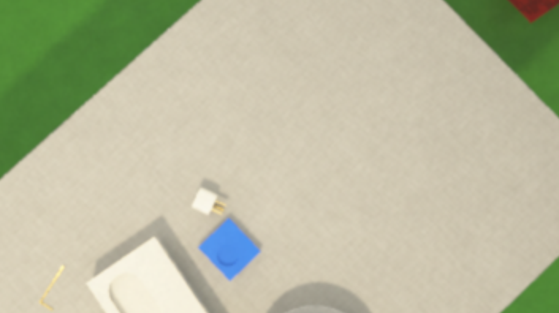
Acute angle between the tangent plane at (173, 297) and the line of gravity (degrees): 90°
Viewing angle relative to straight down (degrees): 9°
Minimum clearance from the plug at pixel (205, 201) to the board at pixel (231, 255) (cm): 1.0 centimetres
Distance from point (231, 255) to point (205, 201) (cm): 8.5 centimetres
